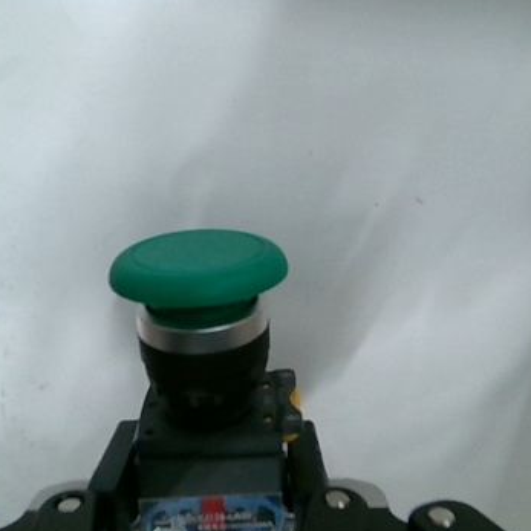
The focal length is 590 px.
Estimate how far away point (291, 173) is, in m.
0.219
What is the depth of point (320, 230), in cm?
22.5
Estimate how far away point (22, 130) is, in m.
0.209
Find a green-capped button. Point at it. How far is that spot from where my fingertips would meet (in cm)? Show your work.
Where the fingertips would meet: pixel (215, 450), depth ≈ 16.4 cm
Green-capped button: pixel (205, 271), depth ≈ 12.3 cm
Forward = object depth − fingertip depth = 12.3 − 16.4 = -4.1 cm
Right of the fingertips ≈ 0.1 cm
Down from the fingertips ≈ -5.2 cm
Total distance = √(forward² + right² + down²) = √((-4.1)² + 0.1² + (-5.2)²) = 6.6 cm
